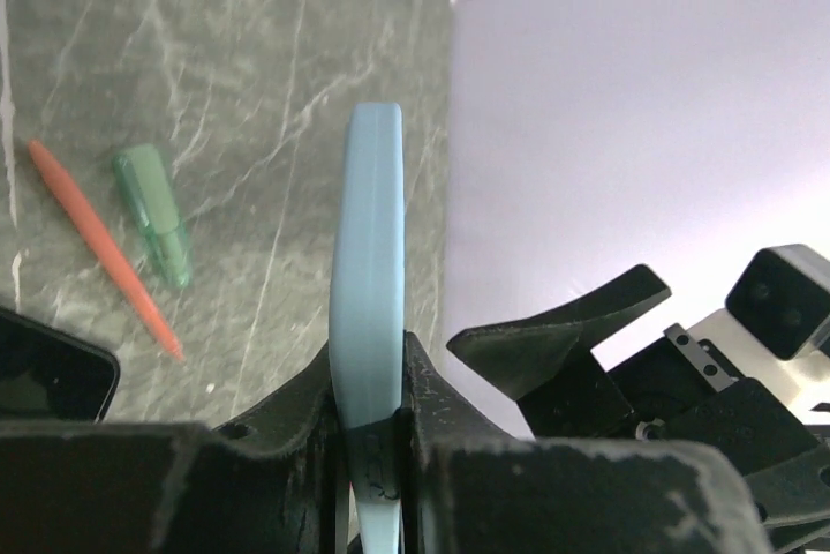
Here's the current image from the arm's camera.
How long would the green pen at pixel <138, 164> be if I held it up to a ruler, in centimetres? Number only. 8
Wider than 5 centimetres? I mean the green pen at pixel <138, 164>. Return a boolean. False
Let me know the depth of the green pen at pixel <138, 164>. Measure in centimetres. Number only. 27
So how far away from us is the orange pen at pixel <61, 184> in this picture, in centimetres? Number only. 23
